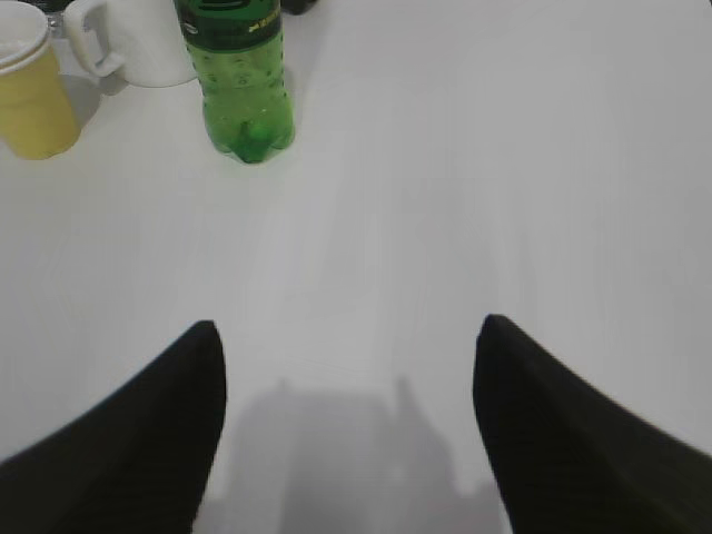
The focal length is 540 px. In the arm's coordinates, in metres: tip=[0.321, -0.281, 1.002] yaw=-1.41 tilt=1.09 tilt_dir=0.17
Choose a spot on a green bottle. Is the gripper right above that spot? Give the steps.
Green bottle: at (239, 78)
Going straight down, the gripper lands at: (354, 508)
Offset right in the picture: about -0.059 m
Offset up in the picture: about 0.203 m
Picture right, in the arm's axes = (cos(yaw), sin(yaw)) = (cos(-1.41), sin(-1.41)) = (0.160, -0.987)
Picture up, in the arm's axes = (-sin(yaw), cos(yaw)) = (0.987, 0.160)
Move = offset right * picture right + offset up * picture up = -0.059 * (0.160, -0.987) + 0.203 * (0.987, 0.160) = (0.191, 0.091) m
New position = tip + move = (0.321, -0.281) + (0.191, 0.091) = (0.512, -0.190) m
Length of the move = sqrt(0.191^2 + 0.091^2) = 0.212 m
Lined up (within 0.02 m)? 0.212 >= 0.02, so no
